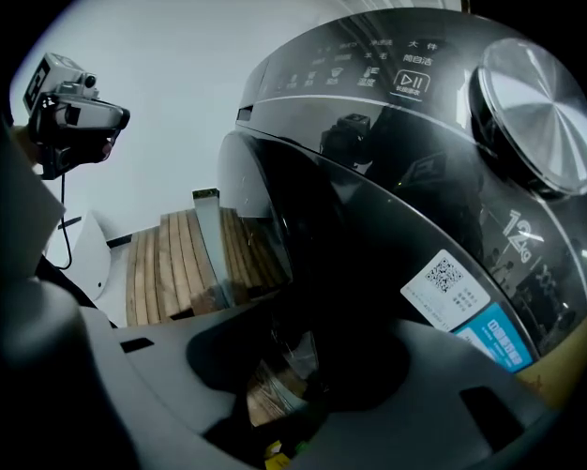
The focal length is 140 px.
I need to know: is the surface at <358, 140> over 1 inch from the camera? yes
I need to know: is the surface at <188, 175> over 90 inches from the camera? no
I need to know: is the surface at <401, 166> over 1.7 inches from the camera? yes
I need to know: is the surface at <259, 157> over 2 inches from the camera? yes
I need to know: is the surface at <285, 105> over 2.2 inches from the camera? yes
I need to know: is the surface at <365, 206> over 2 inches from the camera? yes
